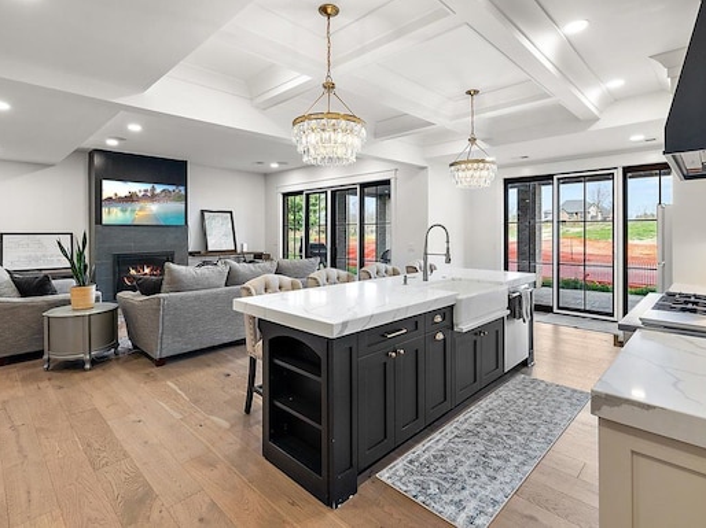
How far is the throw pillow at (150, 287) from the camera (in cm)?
417.6
